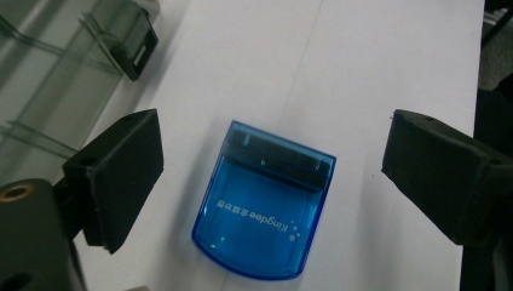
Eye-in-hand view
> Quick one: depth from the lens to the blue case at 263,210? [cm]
I'd say 11.0 centimetres.
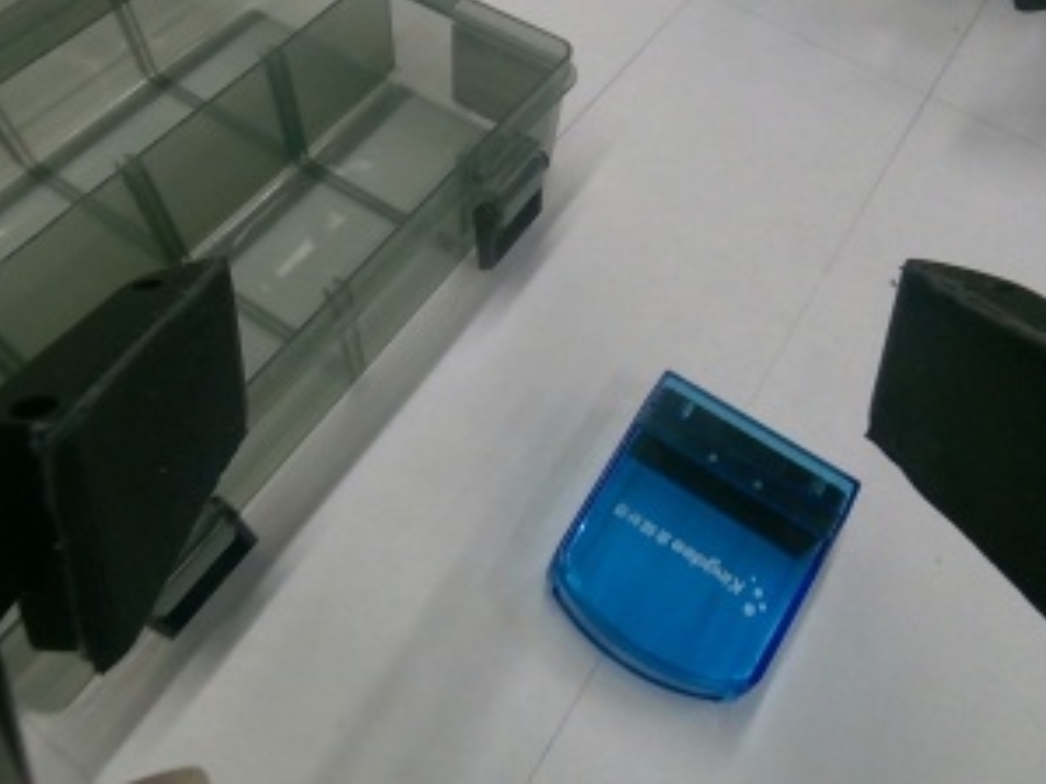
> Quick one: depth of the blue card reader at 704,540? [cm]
I'd say 16.1 centimetres.
